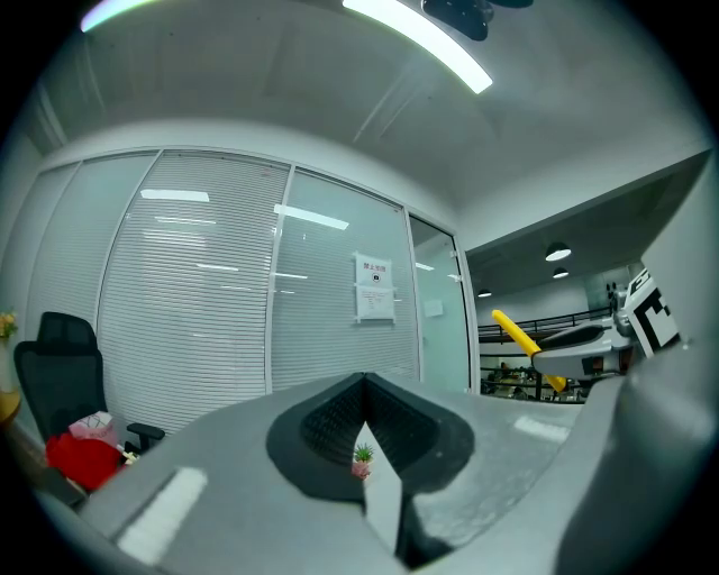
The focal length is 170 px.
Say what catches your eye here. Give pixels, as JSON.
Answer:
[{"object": "knife", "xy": [526, 345]}]

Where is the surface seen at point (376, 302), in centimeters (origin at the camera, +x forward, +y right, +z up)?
(115.3, 10.2, -7.6)

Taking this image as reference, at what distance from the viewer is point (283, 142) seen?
103.8 centimetres

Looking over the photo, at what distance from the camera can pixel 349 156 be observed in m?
1.34

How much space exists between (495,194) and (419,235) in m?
1.23

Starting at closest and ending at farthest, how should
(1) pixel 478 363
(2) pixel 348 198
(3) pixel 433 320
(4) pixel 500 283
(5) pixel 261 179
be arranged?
(5) pixel 261 179, (2) pixel 348 198, (3) pixel 433 320, (1) pixel 478 363, (4) pixel 500 283

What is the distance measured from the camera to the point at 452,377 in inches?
60.04

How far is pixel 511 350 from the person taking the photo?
3.83 meters

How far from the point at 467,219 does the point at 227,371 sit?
9.178 feet

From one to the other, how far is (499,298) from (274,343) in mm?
6083

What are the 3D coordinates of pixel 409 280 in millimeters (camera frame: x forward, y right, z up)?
(1363, 390, 94)

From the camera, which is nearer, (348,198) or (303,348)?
(303,348)

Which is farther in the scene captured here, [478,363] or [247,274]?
[478,363]

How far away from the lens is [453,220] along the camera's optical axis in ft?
6.58

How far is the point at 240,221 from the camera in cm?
82.1

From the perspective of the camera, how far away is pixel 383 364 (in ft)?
3.58

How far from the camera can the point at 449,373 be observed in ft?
4.98

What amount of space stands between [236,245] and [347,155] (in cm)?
127.3
